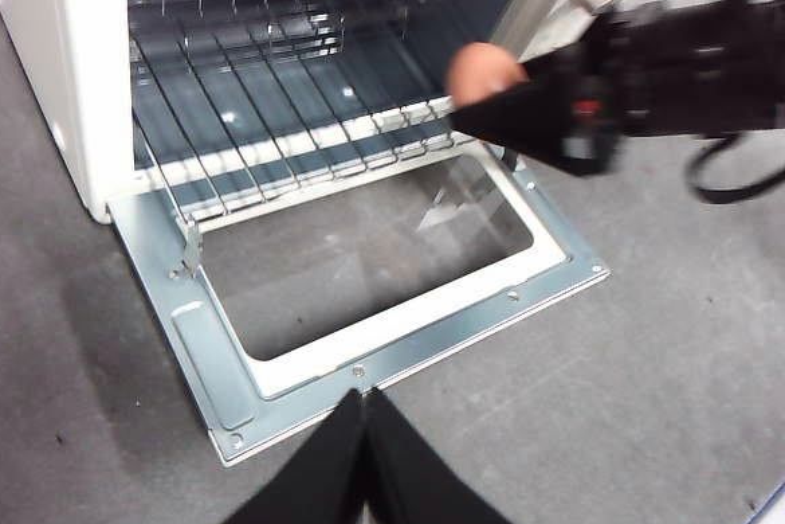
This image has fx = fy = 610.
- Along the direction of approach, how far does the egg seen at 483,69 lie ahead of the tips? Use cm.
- 25.1cm.
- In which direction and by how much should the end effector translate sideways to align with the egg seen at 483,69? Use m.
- 0.065m to the right.
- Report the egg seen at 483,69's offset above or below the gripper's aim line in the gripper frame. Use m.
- 0.050m up.
